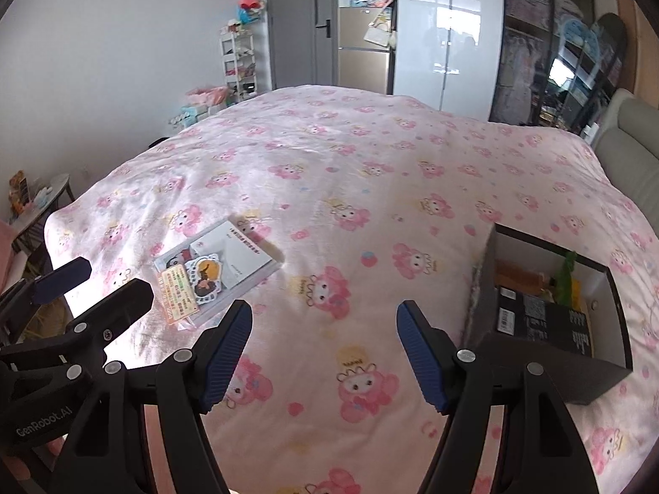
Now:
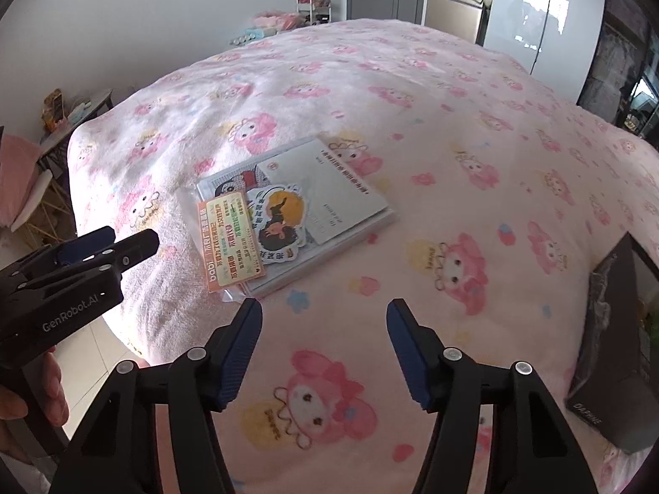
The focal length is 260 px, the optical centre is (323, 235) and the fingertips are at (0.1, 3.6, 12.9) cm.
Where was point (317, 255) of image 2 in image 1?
[228, 296]
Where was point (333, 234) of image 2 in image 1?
[237, 282]
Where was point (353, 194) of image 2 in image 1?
[249, 255]
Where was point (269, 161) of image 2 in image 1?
[197, 241]
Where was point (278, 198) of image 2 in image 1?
[204, 265]
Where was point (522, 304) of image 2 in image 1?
[383, 305]
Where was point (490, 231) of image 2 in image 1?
[354, 259]
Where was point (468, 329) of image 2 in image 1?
[335, 329]
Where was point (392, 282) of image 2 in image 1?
[275, 305]
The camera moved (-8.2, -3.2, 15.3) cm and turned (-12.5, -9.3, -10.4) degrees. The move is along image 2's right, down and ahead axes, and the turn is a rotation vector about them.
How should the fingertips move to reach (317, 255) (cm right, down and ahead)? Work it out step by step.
Match in image 1: (228, 296)
Lens distortion: too large to triangulate
Depth ≈ 24.0 cm
Right of the camera = (x - centre x) · depth / focal length = (317 - 323) · 24.0 / 260 = -0.6 cm
Down from the camera = (y - centre y) · depth / focal length = (255 - 235) · 24.0 / 260 = 1.8 cm
From the fingertips = (right, down, depth) - fingertips = (-0.6, 1.8, 24.0) - (0.1, 3.6, 12.9) = (-0.7, -1.8, 11.1) cm
Between the fingers? no
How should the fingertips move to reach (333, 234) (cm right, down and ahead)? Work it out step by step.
Match in image 1: (237, 282)
Lens distortion: too large to triangulate
Depth ≈ 25.1 cm
Right of the camera = (x - centre x) · depth / focal length = (333 - 323) · 25.1 / 260 = 1.0 cm
Down from the camera = (y - centre y) · depth / focal length = (234 - 235) · 25.1 / 260 = -0.1 cm
From the fingertips = (right, down, depth) - fingertips = (1.0, -0.1, 25.1) - (0.1, 3.6, 12.9) = (0.9, -3.7, 12.2) cm
Between the fingers? no
